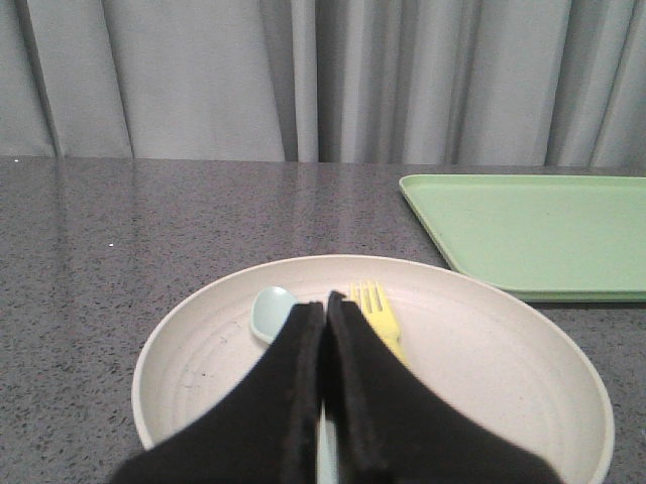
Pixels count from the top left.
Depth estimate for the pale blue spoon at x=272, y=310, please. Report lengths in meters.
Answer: 0.282 meters.
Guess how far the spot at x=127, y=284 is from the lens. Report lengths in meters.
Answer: 0.331 meters.
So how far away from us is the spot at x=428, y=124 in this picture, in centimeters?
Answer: 65.1 centimeters.
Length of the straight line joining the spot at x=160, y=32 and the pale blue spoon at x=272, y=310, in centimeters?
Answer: 44.1 centimeters.
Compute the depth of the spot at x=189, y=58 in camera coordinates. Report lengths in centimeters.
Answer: 60.1 centimeters.
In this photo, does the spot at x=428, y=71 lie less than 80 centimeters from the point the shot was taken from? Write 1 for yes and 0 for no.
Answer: 1
